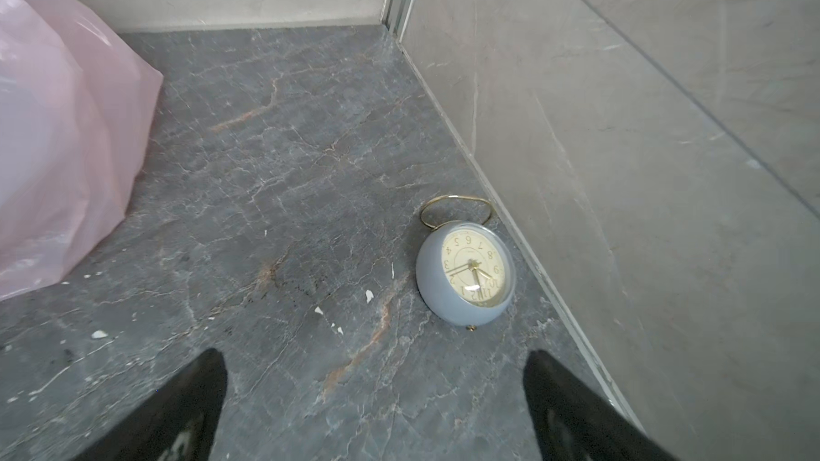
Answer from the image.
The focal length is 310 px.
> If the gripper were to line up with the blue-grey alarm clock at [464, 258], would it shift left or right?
right
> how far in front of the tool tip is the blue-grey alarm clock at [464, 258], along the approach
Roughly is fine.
around 0.16 metres
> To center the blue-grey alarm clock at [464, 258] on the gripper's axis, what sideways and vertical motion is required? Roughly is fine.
right 0.08 metres / down 0.09 metres
